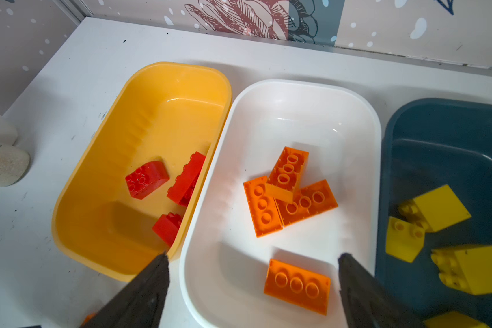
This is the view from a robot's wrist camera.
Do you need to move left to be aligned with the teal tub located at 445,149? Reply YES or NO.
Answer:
NO
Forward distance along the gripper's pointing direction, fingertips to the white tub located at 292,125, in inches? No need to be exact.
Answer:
8 inches or so.
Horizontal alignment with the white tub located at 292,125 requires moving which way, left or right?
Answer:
Right.
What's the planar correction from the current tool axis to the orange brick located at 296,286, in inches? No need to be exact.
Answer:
It's 2 inches right and 5 inches down in the gripper's frame.
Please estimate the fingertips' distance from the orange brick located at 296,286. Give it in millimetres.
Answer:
I estimate 142 millimetres.
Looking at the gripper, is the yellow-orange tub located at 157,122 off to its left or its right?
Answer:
The yellow-orange tub located at 157,122? left.
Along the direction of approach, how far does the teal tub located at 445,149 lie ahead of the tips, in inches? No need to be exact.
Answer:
Roughly 6 inches.
